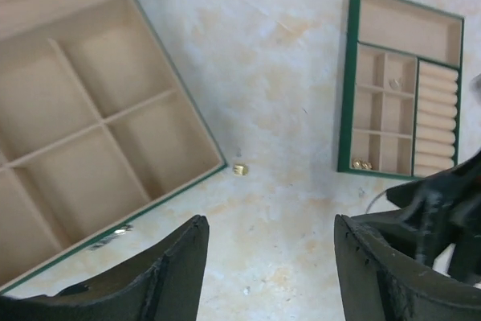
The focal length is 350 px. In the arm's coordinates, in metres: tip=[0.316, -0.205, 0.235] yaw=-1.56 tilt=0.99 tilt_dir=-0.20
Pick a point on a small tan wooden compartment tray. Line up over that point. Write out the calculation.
Small tan wooden compartment tray: pixel (69, 141)
Where the gripper would land: (206, 215)
Offset right in the picture ≈ -0.122 m
Offset up in the picture ≈ 0.063 m
Picture right, in the arm's axes = (cos(yaw), sin(yaw)) = (cos(-1.56), sin(-1.56)) = (0.011, -1.000)
Picture up, in the arm's axes = (-sin(yaw), cos(yaw)) = (1.000, 0.011)
Move = offset right × picture right + offset up × picture up = -0.122 × (0.011, -1.000) + 0.063 × (1.000, 0.011) = (0.062, 0.123) m
Goal = tip + move = (0.316, -0.205) + (0.062, 0.123) = (0.378, -0.082) m
Length of the move = √(0.062² + 0.123²) = 0.138 m
Lined up already (within 0.02 m)? 0.138 ≥ 0.02, so no
